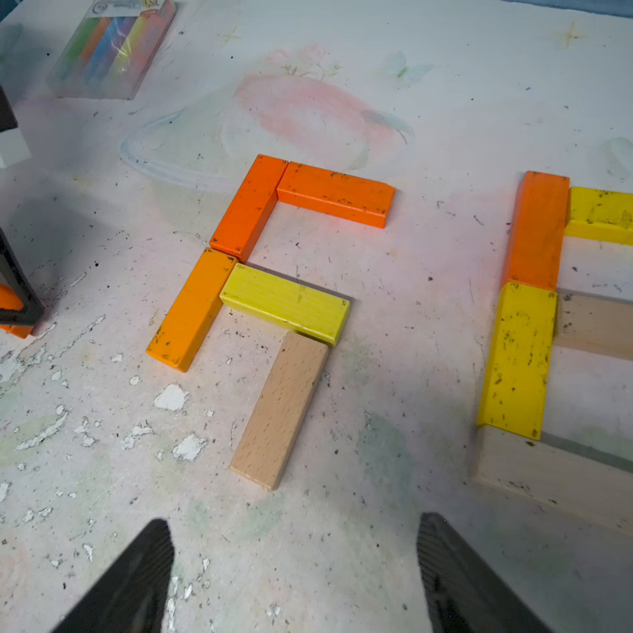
Input: how far till the fingertips are even with the yellow block at (624, 218)
Answer in mm. Roughly is fine.
Output: 181 millimetres.
Input: How big is the sideways gap from the hand to the yellow block at (624, 218), and which way, in mm? Roughly is fine.
Output: Right by 223 millimetres.
Input: Would the gripper still be short of the yellow bar at (511, 407) after advancing 50 millimetres in the direction it points?
Output: Yes.
Input: left or right of the gripper, the yellow bar at (511, 407)?
Output: Right.
